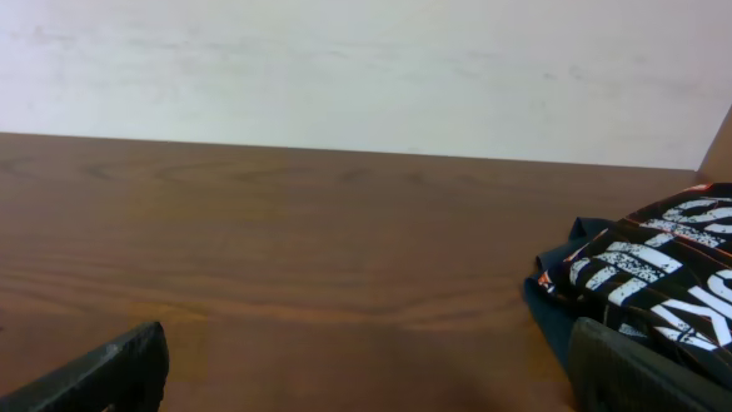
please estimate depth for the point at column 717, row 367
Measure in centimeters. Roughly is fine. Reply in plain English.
Relative to the camera, the point at column 717, row 367 sits at a depth of 20 centimeters.
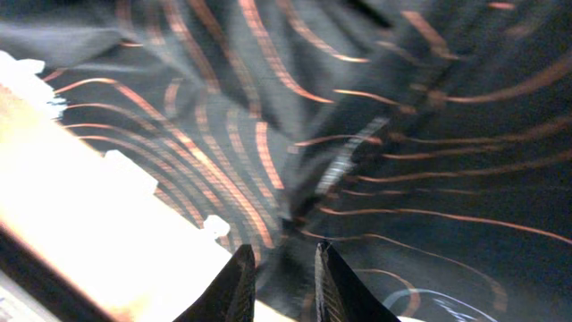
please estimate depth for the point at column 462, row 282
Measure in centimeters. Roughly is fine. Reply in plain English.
Relative to the camera, the point at column 462, row 282 sits at a depth of 10 centimeters.
